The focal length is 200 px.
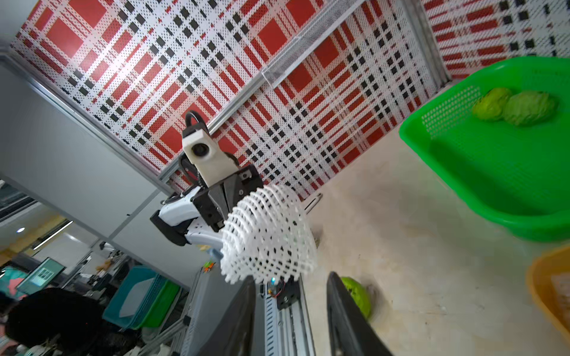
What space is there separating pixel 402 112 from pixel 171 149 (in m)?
0.895

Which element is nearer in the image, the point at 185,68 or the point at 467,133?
the point at 467,133

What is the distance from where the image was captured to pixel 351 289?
36.2cm

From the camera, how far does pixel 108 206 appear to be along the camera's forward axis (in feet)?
2.719

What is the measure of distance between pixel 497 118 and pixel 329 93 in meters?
0.449

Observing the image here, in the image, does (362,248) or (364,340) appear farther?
(362,248)

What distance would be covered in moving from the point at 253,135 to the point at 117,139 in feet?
1.570

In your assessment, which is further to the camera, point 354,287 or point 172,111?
point 172,111

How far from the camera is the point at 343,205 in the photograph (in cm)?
62.2

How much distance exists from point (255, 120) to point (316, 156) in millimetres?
273

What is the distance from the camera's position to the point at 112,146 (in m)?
0.696

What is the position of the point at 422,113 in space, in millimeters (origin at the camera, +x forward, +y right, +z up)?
(522, 354, 150)

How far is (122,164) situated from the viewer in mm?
758

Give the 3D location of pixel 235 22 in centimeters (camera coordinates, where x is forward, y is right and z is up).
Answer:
(60.8, -15.6, 43.5)

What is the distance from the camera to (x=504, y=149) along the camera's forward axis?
1.330ft

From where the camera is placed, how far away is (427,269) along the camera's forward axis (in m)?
0.365

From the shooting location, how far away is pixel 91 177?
0.771 metres
